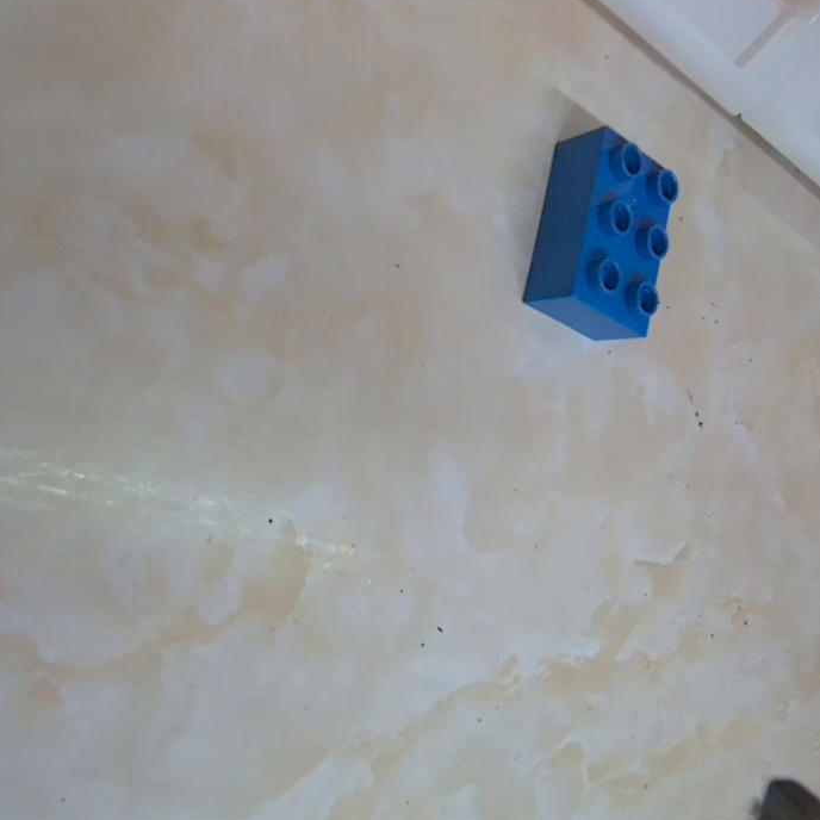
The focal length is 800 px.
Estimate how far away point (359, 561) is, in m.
0.197
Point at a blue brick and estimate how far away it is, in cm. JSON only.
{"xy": [598, 249], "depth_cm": 21.9}
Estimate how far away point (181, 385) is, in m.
0.174
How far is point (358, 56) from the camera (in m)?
0.201
